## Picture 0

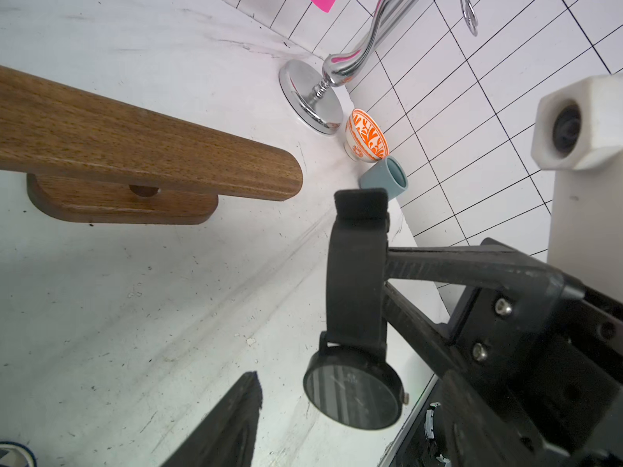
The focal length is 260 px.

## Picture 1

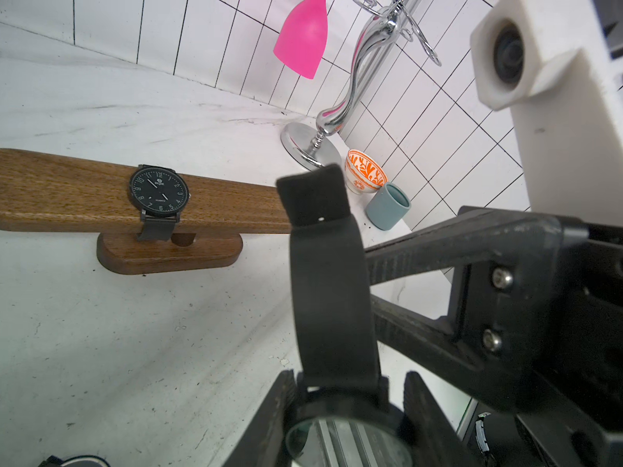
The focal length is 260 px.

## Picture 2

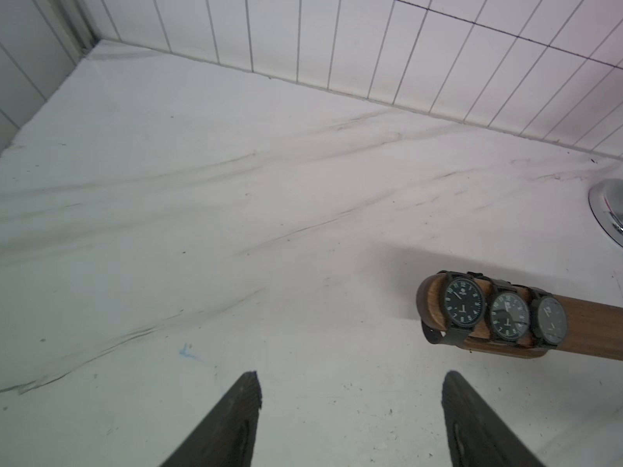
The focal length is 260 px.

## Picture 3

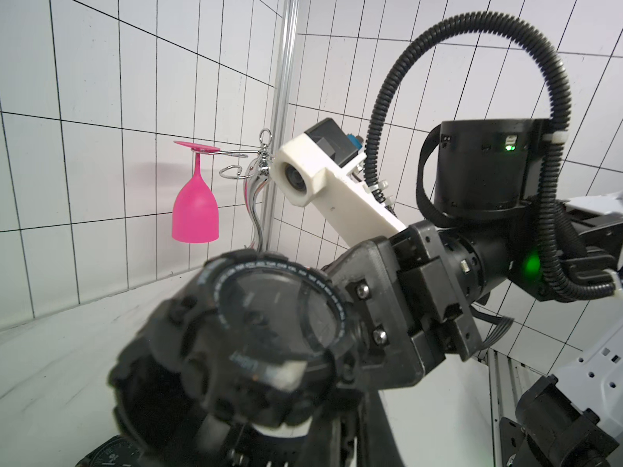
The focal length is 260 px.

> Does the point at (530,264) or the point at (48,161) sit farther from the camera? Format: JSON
{"value": "point at (48,161)"}
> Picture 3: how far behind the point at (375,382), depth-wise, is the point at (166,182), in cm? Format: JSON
{"value_cm": 49.0}
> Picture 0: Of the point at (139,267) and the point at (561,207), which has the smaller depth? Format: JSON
{"value": "point at (561,207)"}
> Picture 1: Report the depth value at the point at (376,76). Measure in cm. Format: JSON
{"value_cm": 75.5}
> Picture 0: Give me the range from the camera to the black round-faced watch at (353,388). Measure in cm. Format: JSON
{"value_cm": 10.8}
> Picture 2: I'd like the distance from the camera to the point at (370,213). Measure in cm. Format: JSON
{"value_cm": 30.2}
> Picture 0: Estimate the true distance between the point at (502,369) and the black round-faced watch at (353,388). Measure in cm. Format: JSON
{"value_cm": 6.3}
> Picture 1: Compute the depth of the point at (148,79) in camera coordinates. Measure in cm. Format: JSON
{"value_cm": 45.7}
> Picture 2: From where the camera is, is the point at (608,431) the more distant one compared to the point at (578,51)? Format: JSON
{"value": false}
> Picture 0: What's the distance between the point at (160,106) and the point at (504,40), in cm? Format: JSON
{"value_cm": 64.8}
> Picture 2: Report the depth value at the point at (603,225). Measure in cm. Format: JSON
{"value_cm": 34.9}
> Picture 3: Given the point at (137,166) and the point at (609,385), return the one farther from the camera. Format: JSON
{"value": "point at (137,166)"}
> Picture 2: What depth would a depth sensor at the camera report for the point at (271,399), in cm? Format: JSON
{"value_cm": 22.0}
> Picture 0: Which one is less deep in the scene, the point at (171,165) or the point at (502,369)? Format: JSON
{"value": "point at (502,369)"}
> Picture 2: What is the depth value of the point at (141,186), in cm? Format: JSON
{"value_cm": 28.9}
